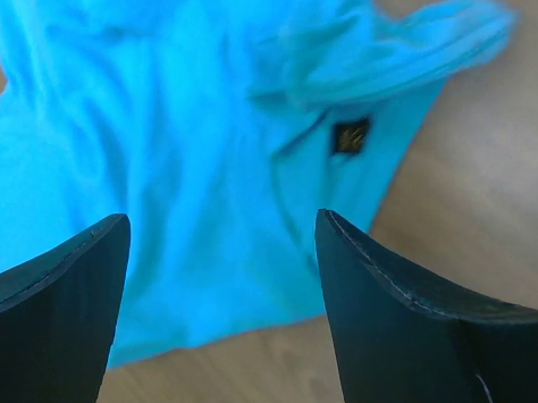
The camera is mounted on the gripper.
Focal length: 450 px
**Would the robot find the small dark label too wide for its fingers, which open to 3 cm?
1: No
2: Yes**
1

**To land on the cloth at 187,39, should the small dark label move up or down on screen?
1: down
2: up**
2

**Imagine someone sliding the cloth at 187,39 over to the small dark label. Right or left, in the image?
1: right
2: left**
1

